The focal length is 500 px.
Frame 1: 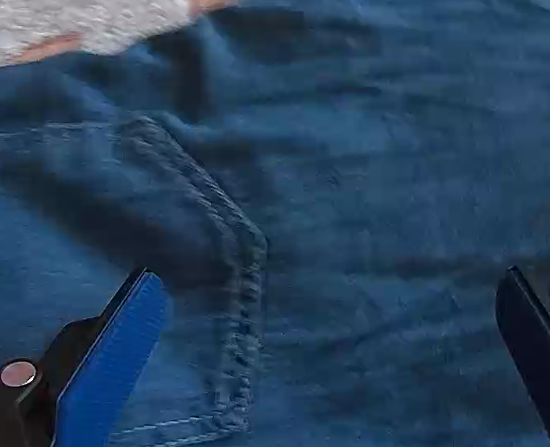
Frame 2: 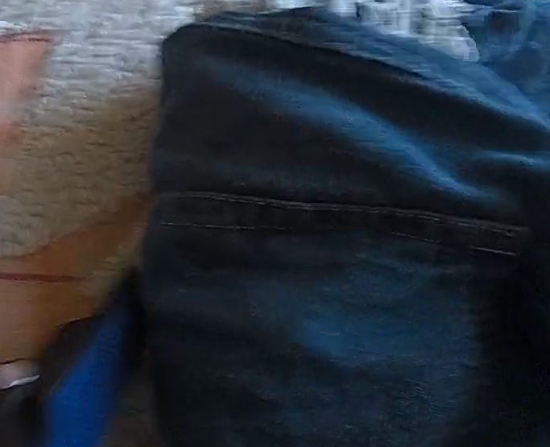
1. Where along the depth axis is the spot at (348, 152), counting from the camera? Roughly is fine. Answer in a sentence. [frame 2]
The camera is 9cm from the spot at (348, 152).
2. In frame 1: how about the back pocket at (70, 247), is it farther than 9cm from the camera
Yes.
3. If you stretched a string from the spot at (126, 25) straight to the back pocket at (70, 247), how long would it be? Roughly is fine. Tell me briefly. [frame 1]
Just about 10cm.
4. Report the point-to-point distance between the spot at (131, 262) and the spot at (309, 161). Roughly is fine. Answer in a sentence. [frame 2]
I get 6cm.
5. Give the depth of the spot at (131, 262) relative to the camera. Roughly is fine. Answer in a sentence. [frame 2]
Its depth is about 12cm.
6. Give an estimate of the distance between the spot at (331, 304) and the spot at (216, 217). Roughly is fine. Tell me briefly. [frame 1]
Estimated: 4cm.
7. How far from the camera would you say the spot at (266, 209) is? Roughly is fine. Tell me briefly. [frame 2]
9cm.
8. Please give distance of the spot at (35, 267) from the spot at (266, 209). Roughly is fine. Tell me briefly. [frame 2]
About 7cm apart.
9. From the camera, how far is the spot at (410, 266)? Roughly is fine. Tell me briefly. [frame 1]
Estimated at 15cm.
